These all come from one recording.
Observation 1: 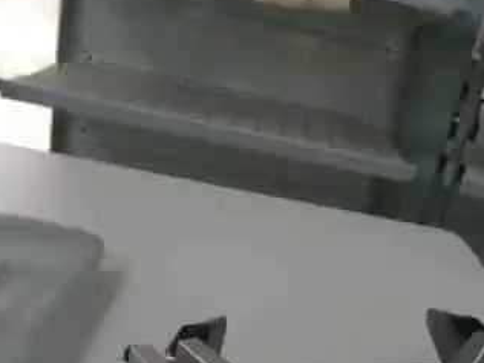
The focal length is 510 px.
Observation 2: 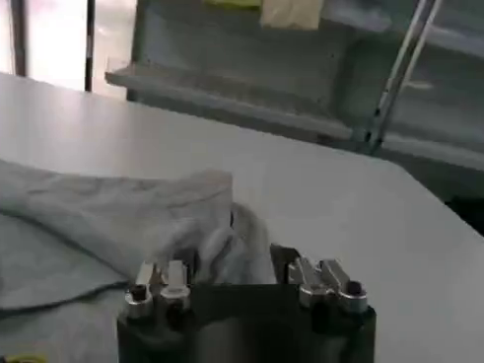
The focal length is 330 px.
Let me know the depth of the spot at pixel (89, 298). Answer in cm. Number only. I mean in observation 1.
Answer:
34.3
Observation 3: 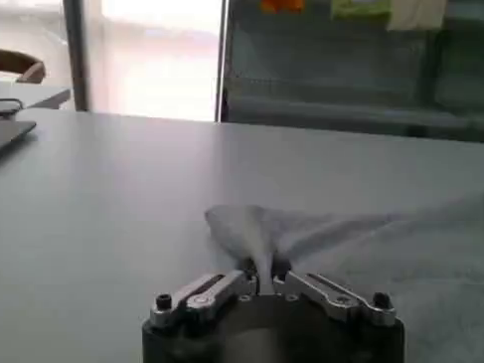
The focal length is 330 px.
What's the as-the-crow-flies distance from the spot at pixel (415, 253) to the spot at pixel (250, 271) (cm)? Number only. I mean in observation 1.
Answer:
19.4
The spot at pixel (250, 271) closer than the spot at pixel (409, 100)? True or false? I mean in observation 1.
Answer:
True.
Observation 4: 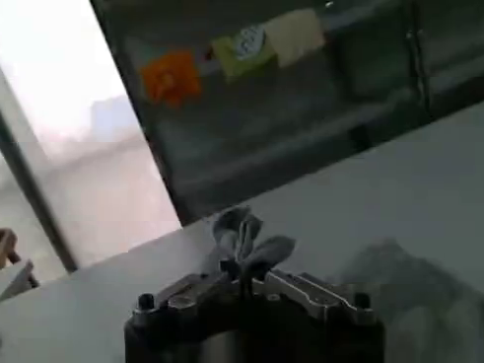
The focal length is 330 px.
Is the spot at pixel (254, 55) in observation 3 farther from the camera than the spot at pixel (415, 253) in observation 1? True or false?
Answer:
True.
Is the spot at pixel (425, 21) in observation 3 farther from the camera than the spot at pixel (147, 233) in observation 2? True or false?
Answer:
True.
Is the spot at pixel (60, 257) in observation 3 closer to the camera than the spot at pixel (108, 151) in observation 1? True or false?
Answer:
True.
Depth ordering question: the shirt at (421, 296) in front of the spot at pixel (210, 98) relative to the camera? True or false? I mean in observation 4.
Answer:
True.
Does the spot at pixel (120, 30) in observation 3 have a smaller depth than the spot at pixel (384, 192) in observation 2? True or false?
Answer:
False.
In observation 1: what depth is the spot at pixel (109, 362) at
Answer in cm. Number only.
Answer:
28.6
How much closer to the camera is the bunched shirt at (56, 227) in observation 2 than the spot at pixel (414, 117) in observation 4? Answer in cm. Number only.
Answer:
102.2
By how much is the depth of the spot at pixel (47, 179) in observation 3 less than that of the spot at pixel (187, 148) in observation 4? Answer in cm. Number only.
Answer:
115.9
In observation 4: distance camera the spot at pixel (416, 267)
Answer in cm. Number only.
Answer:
32.8
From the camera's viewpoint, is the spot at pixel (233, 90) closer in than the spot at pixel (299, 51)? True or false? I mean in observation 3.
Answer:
True.
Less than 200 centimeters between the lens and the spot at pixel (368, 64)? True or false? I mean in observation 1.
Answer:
True.
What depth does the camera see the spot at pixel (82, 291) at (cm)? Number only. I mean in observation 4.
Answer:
50.8
